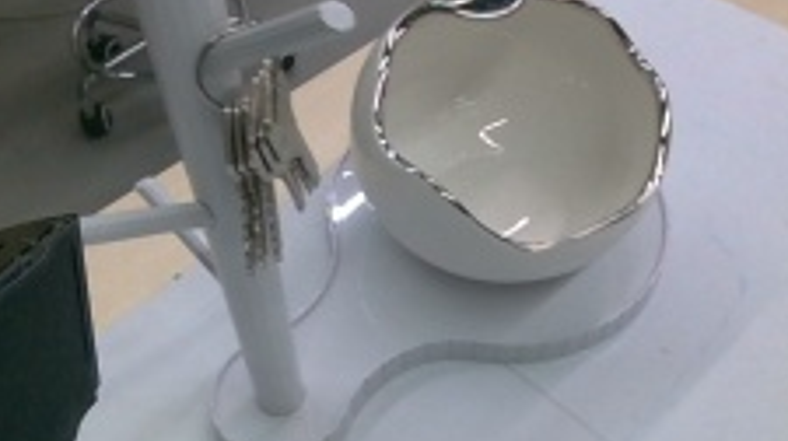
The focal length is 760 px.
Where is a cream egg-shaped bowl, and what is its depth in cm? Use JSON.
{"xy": [509, 96], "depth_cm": 36.4}
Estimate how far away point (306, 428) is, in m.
0.304
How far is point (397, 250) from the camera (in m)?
0.361
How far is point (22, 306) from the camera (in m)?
0.075
